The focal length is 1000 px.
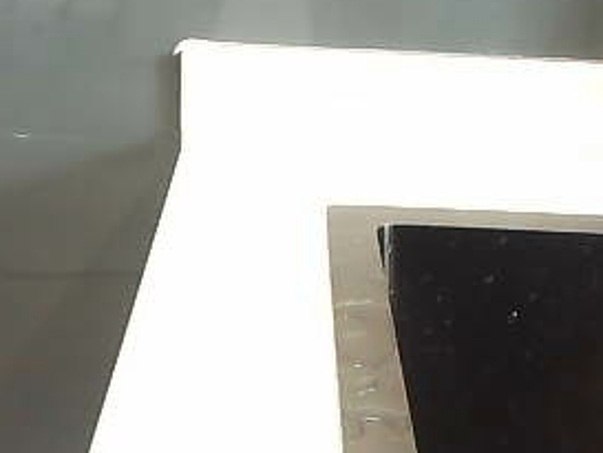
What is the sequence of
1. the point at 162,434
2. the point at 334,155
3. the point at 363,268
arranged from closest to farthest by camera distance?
the point at 162,434, the point at 363,268, the point at 334,155

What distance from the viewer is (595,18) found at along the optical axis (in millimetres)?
617

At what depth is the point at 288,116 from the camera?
62.1 centimetres

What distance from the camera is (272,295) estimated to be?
1.457 ft

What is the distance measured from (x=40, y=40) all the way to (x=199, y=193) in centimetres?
16.1

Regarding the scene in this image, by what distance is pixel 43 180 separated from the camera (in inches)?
25.83

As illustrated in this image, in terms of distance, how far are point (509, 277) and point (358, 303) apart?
0.112 metres

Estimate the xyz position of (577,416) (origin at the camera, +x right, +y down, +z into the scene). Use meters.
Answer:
(0.145, 0.100, 0.534)

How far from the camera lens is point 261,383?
379 mm

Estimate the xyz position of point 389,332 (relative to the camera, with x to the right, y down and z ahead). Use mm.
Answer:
(36, 43, 407)

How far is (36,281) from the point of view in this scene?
687 millimetres

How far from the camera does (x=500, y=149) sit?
0.626m

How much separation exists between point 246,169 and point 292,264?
0.400 feet

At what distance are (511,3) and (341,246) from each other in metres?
0.229

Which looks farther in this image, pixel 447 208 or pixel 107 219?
pixel 107 219

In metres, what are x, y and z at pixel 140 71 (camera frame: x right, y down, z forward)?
(-0.102, -0.097, 0.627)

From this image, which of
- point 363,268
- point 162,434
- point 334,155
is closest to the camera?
point 162,434

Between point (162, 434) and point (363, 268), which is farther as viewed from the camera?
point (363, 268)

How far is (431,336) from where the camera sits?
518 mm

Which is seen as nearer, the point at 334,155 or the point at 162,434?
the point at 162,434

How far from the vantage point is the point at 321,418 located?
0.360 meters

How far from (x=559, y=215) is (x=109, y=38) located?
0.294 metres

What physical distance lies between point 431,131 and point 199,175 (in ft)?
0.502
